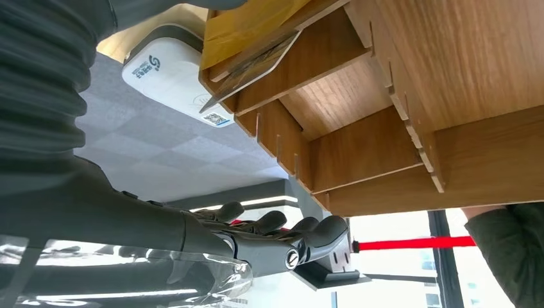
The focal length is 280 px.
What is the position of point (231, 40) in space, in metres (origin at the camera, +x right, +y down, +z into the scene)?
(-0.024, -0.071, 0.168)

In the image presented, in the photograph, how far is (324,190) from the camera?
236 mm

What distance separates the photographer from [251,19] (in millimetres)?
159

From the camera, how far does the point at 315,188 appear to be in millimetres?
242

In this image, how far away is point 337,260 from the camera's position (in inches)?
48.26

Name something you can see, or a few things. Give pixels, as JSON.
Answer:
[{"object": "thin tan card", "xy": [258, 66]}]

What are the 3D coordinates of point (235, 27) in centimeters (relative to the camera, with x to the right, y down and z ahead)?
(-2.1, -7.9, 16.7)

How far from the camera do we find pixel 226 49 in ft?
0.556

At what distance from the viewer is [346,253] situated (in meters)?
1.309

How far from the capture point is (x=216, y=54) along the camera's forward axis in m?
0.172

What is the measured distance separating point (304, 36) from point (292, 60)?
0.053 ft

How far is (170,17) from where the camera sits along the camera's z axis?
210mm
